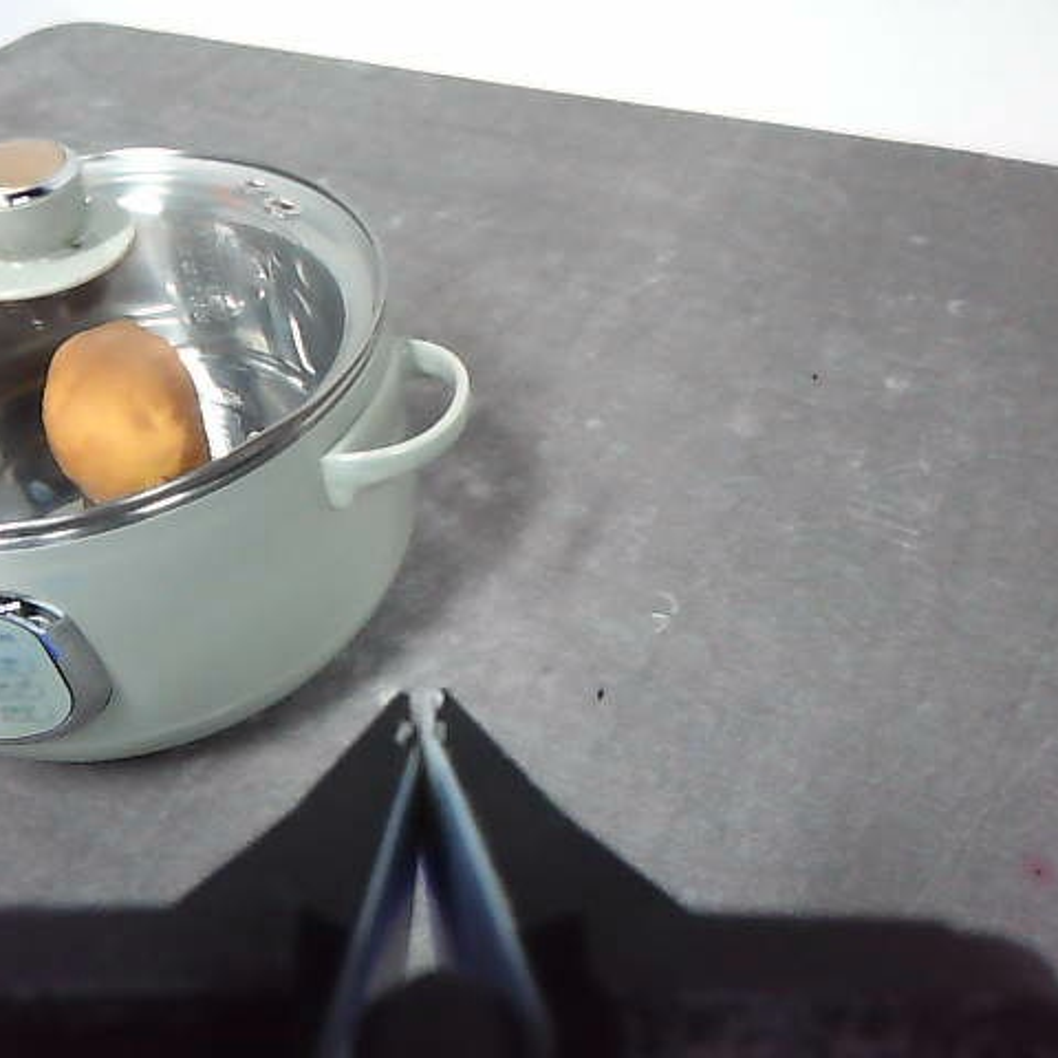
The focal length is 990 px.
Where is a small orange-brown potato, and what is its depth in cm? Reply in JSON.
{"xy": [124, 424], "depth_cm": 38.3}
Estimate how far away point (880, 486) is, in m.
0.469
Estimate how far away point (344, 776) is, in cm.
10.3
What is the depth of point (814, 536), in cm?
45.0
